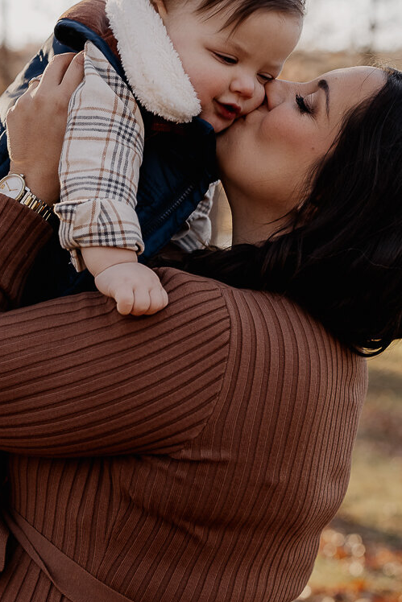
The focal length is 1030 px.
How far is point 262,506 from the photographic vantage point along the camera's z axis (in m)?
1.74

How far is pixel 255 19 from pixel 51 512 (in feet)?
3.68

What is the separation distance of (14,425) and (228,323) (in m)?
0.38

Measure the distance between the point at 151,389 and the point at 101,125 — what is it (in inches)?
21.3

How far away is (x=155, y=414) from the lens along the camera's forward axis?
161 cm

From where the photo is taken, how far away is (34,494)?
1775mm

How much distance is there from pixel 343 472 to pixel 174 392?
51 cm

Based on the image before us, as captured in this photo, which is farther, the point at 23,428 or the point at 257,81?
the point at 257,81

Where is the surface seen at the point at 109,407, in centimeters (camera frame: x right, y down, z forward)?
(-14, 17, 161)

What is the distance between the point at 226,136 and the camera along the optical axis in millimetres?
2099

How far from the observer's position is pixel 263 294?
1787 millimetres

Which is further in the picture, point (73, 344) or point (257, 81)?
point (257, 81)

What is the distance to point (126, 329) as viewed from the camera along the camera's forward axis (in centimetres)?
165

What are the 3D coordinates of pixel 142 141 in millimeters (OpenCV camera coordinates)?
(-109, -303, 1973)

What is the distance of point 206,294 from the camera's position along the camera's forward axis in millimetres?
1715

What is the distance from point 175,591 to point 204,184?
82 cm

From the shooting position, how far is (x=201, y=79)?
83.0 inches

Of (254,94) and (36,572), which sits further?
(254,94)

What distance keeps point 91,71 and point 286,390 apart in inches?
28.2

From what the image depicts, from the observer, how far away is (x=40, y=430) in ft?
5.37

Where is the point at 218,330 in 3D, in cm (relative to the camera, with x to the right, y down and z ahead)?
(3, 5, 168)
